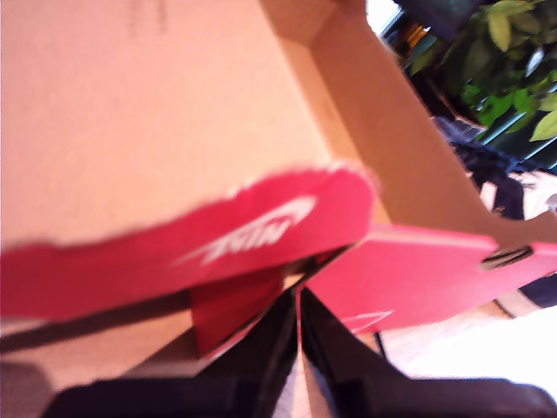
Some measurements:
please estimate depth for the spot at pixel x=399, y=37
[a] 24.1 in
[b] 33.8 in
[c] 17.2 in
a
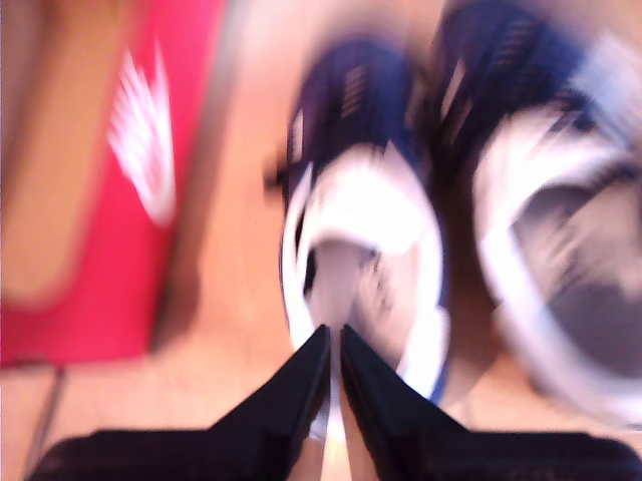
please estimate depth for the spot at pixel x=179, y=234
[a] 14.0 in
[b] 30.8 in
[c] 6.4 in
a
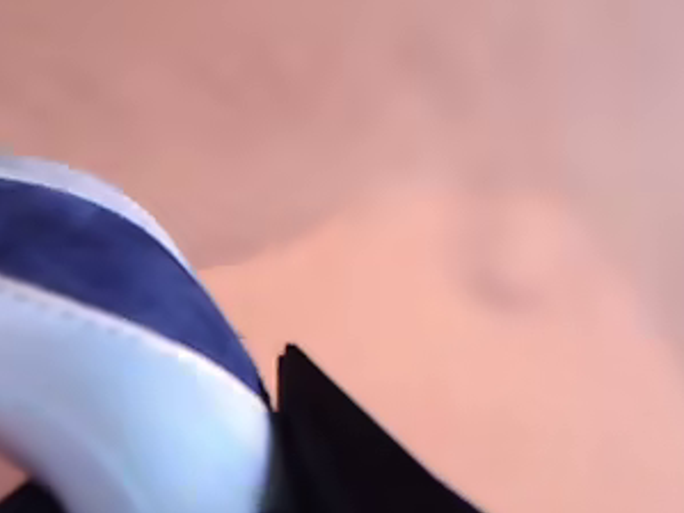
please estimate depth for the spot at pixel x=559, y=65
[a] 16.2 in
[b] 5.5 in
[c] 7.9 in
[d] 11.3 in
d
